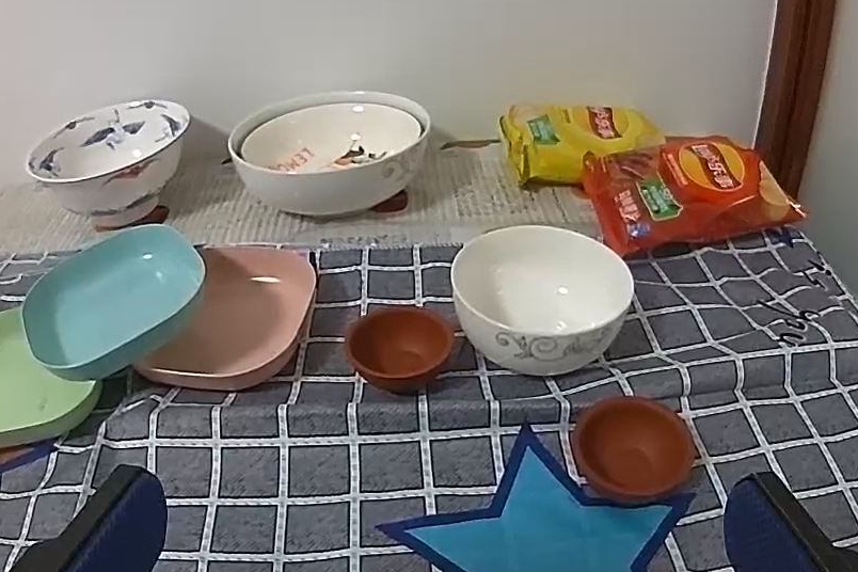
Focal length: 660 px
Query: Tell me whether the small white bowl near [542, 297] is left or right of the pink plate near [258, 292] in the image.
Result: Right
Query: Which direction on screen, down or up, brings the small brown dish near [632, 442] to the small white bowl near [542, 297]?
Result: Up
Query: So if the pink plate near [258, 292] were to go to where the small brown dish near [632, 442] is, what's that move in the camera's left/right, up/down and forward/back? A rough figure will do.
Result: 26 cm to the right, 9 cm down and 13 cm back
